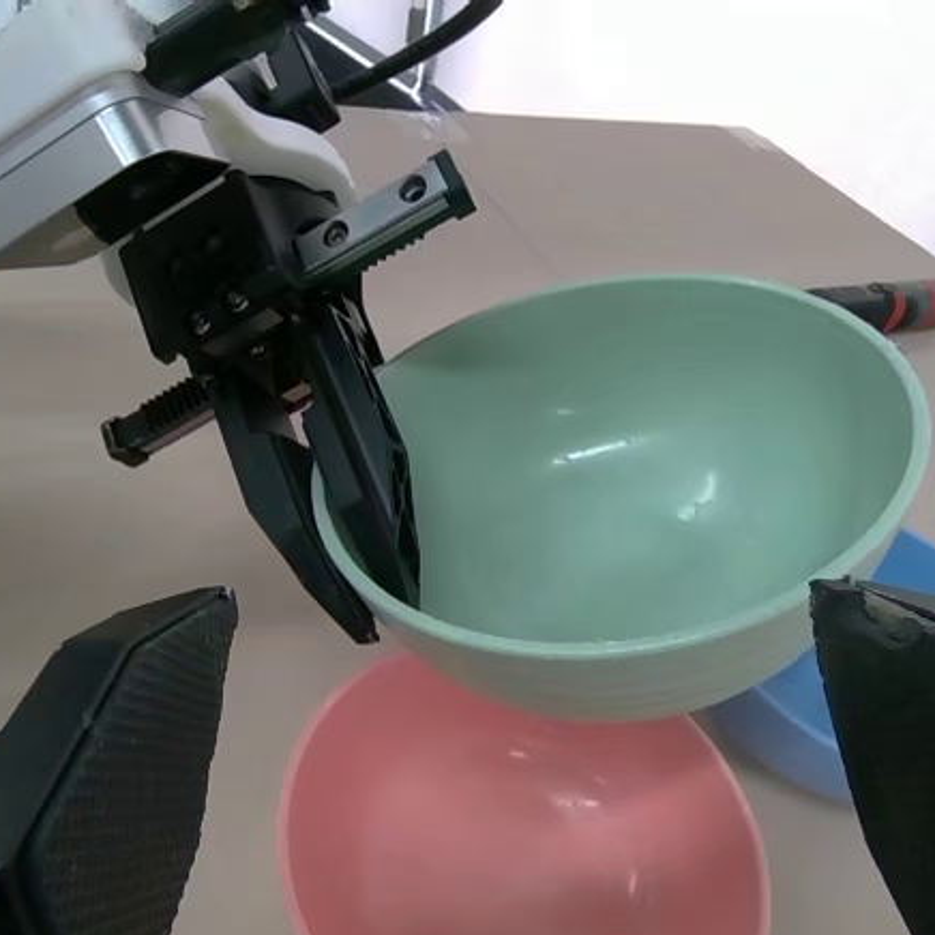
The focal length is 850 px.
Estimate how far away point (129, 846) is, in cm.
7.1
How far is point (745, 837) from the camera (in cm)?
24.3
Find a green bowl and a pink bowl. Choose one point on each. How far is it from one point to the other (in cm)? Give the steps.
Green bowl: pixel (648, 455), depth ~ 24.0 cm
Pink bowl: pixel (500, 867), depth ~ 27.4 cm
Gap in the image plane ~ 13.7 cm
Depth gap = 27.4 - 24.0 = 3.4 cm
Distance = sqrt(gap in the image plane**2 + depth gap**2) = sqrt(13.7**2 + 3.4**2) = 14.1 cm
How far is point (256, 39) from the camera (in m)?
0.13
